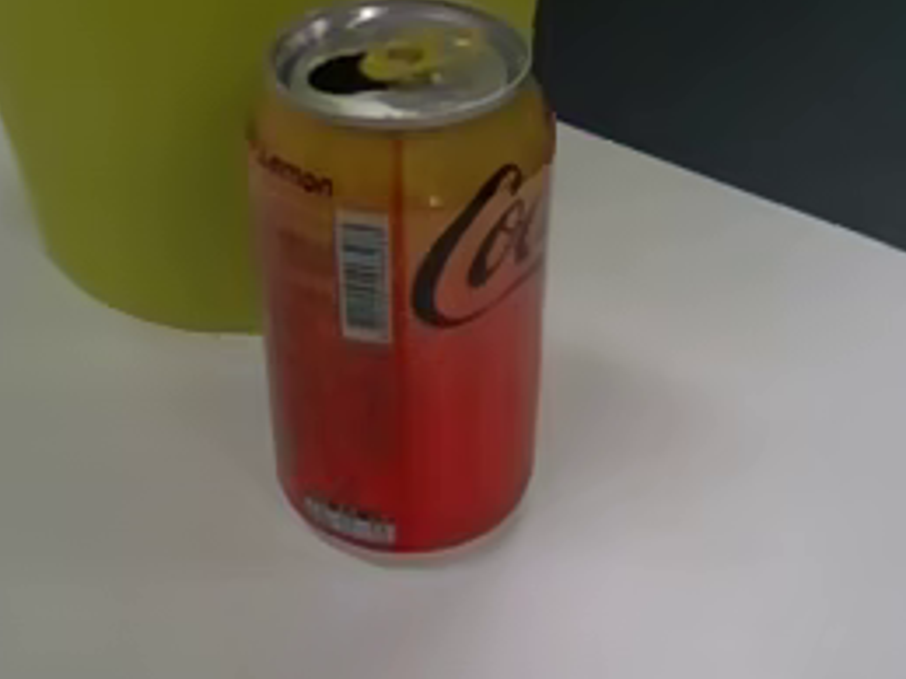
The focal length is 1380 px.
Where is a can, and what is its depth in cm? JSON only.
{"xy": [404, 197], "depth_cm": 26.9}
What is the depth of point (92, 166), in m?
0.39
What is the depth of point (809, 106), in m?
1.85
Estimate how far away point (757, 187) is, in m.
1.71
